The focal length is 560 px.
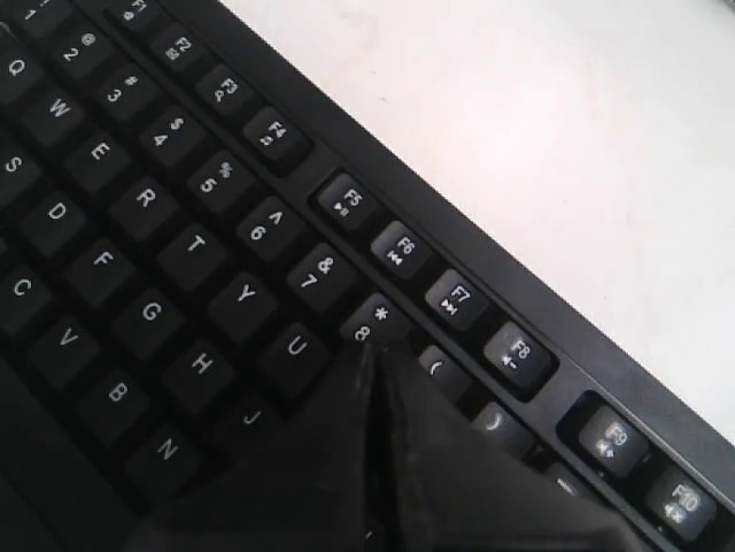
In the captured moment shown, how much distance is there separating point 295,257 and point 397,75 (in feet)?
0.25

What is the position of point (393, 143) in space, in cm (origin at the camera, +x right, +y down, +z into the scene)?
(0.8, -3.5, 17.9)

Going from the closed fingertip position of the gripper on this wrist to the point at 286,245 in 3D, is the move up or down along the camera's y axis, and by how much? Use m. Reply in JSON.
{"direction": "up", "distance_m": 0.036}

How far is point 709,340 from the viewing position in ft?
0.54

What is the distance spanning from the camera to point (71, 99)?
15.9 cm

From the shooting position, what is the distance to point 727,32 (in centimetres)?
19.1

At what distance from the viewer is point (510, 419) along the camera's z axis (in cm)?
13.3

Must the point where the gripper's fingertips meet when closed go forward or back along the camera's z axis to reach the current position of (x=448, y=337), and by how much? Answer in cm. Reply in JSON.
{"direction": "forward", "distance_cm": 2.2}

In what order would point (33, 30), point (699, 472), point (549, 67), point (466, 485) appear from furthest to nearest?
point (549, 67)
point (33, 30)
point (699, 472)
point (466, 485)

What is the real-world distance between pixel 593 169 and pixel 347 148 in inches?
3.10

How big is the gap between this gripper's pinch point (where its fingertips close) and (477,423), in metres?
0.03

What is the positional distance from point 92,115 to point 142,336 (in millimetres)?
65

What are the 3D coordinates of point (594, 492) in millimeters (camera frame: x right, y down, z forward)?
(52, 55, 130)

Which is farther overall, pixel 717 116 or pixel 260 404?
pixel 717 116

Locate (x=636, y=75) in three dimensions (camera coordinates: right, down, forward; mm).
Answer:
(88, -58, 186)

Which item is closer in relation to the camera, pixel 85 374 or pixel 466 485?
pixel 466 485

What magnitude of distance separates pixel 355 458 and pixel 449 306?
0.07 m

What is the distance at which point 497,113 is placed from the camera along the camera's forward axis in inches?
7.18

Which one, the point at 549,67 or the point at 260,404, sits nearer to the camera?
the point at 260,404

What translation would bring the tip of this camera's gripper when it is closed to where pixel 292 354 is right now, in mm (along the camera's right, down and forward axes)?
(-20, -8, 20)

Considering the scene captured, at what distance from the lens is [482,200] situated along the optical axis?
0.17 metres

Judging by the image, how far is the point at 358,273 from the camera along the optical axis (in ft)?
0.48

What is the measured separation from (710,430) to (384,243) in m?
0.09

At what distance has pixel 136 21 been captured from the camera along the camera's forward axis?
16.6 centimetres

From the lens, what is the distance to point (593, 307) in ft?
0.54

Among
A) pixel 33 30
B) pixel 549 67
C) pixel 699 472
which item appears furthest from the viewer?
pixel 549 67

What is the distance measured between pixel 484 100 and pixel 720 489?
0.12m
